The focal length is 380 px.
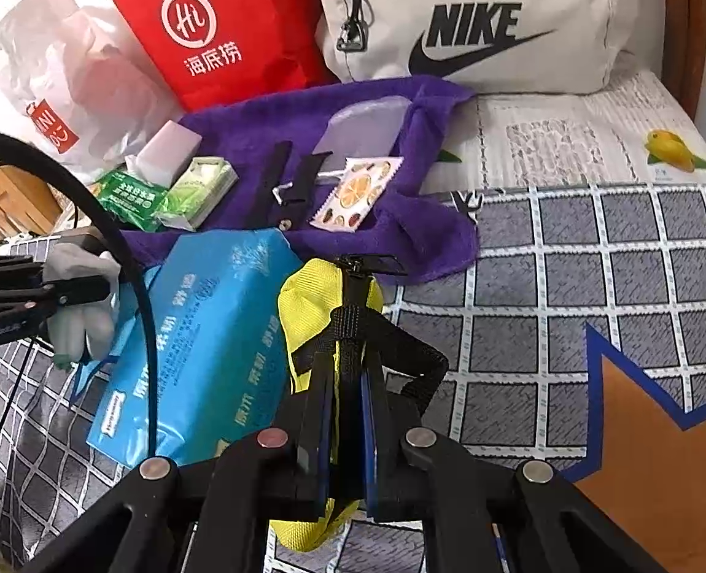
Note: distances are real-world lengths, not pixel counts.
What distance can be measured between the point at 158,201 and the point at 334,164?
0.192 meters

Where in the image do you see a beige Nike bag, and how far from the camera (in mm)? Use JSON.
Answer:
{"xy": [481, 16], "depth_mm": 258}

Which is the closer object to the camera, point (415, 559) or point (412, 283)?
point (415, 559)

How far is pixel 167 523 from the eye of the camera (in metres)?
0.054

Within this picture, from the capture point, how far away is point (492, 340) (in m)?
0.195

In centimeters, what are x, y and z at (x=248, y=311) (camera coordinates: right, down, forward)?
(-5.4, 1.3, 19.1)

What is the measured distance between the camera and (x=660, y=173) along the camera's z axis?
0.210 meters

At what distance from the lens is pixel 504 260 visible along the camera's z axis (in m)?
0.215

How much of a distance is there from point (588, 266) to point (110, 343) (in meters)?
0.316

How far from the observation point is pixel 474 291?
8.38 inches

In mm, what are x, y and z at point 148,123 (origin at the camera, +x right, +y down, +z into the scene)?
(-300, -238, 460)

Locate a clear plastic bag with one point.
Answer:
(57,65)

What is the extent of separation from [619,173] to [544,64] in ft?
0.442

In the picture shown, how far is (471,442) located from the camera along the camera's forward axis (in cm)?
16.8

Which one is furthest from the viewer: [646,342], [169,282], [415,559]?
[169,282]

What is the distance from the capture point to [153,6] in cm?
32.2

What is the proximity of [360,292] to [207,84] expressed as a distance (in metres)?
0.439

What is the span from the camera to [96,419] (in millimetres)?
173

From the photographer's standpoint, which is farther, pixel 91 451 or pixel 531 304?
pixel 91 451
